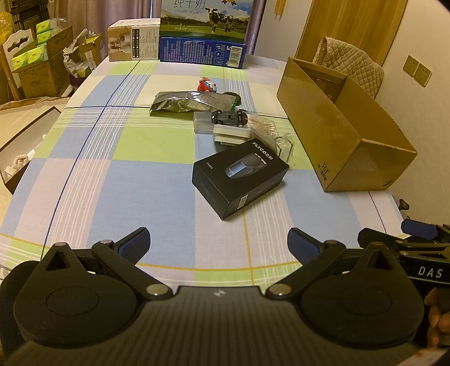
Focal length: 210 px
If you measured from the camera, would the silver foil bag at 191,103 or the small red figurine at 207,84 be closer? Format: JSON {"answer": "silver foil bag"}
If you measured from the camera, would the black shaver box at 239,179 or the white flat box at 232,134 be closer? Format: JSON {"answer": "black shaver box"}
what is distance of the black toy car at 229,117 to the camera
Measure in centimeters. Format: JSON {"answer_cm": 36.9}
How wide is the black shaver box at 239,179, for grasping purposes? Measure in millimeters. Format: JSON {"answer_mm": 87}
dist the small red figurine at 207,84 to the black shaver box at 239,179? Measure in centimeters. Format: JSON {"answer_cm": 27.9}
